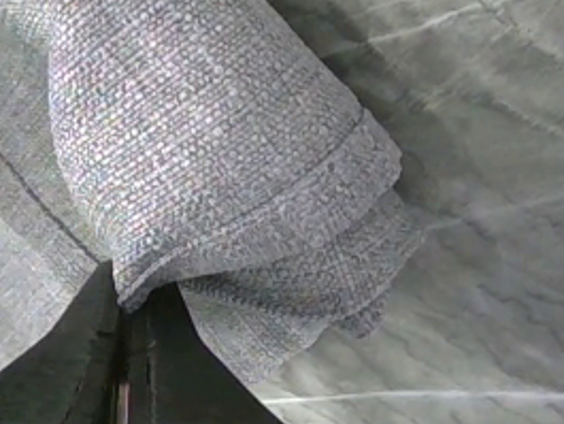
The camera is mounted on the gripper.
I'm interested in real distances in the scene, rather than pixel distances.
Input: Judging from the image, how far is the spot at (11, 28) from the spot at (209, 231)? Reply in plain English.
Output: About 5.5 cm.
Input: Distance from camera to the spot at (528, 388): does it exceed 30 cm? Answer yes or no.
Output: no
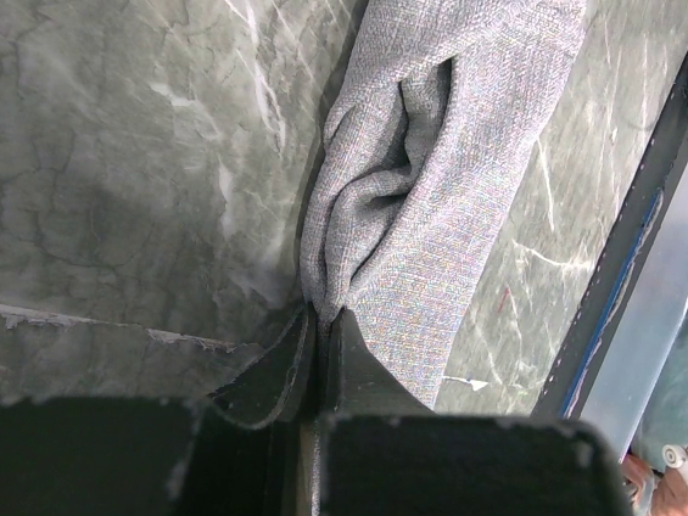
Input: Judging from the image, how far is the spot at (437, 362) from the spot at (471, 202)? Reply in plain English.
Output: About 6.3 cm.
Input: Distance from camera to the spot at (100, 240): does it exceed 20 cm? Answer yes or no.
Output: no
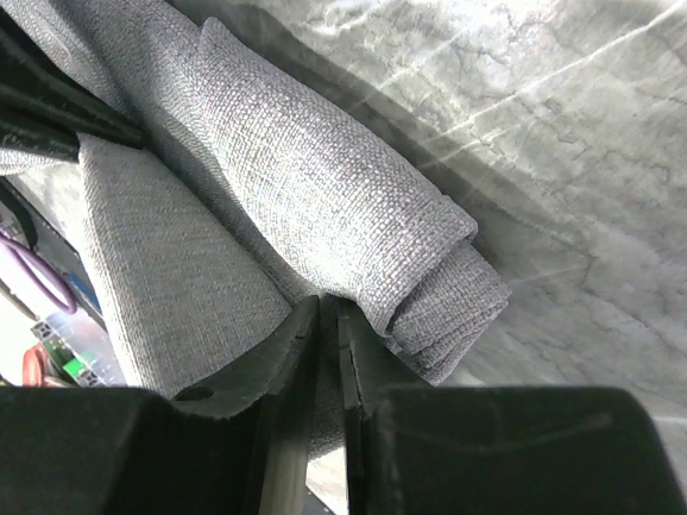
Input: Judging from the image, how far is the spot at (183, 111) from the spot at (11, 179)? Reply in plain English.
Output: About 31.7 cm.
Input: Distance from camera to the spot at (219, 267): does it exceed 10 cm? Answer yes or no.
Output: yes
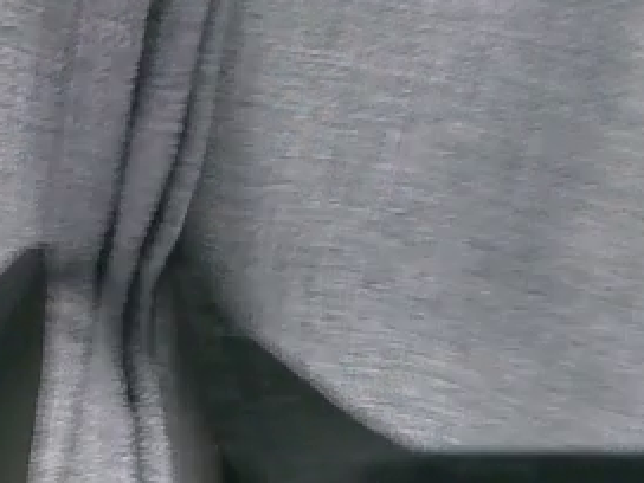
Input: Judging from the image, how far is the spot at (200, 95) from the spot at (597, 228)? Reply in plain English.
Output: About 6.3 cm.
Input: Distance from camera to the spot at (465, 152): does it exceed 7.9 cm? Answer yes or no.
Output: yes
